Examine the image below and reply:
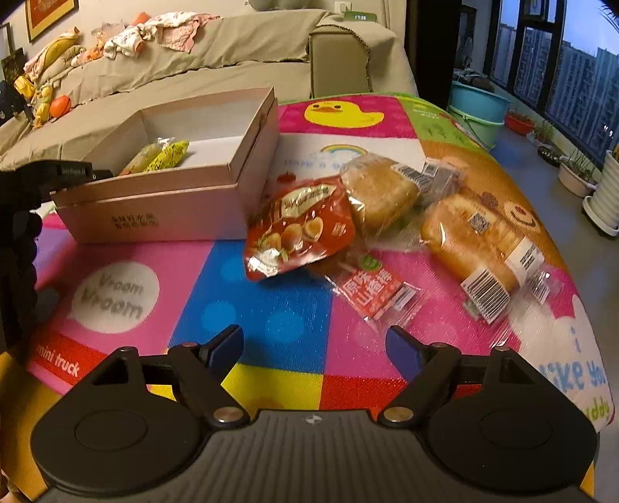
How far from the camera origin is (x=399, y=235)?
0.716ft

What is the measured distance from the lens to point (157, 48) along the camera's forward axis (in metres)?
1.03

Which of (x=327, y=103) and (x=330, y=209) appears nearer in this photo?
(x=330, y=209)

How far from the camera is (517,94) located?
217.6 cm

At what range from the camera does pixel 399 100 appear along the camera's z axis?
0.45m

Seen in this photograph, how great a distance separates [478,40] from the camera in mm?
2376

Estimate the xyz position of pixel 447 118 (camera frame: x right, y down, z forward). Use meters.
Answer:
(0.224, -0.238, 0.404)

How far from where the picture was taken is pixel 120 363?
7.2 cm

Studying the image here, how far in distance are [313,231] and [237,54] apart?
4.482 feet

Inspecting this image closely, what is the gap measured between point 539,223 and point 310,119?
32.9 centimetres

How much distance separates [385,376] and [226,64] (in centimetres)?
147.7

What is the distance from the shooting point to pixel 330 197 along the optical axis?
0.19 meters

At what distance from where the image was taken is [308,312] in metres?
0.18

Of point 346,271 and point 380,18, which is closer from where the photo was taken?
point 346,271

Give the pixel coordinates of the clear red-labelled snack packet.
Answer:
[377,288]

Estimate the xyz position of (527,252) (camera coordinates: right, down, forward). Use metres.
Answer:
(0.143, -0.006, 0.154)

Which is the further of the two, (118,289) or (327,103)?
(327,103)

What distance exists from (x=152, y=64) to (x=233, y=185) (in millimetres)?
1562
